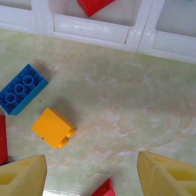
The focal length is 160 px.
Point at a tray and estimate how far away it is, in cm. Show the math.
Pixel: (91, 30)
Opposite edges: (42, 26), (144, 26)
Size in the image = 144 − 42 = 102 px
Actual size ≈ 12.0 cm
Distance from the camera = focal length × actual size ÷ size in the image = 160 × 12.0 ÷ 102 = 18.8 cm
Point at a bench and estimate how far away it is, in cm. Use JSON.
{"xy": [128, 102], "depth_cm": 21.4}
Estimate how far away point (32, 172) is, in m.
0.074
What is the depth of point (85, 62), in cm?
22.7
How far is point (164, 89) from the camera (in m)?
0.213
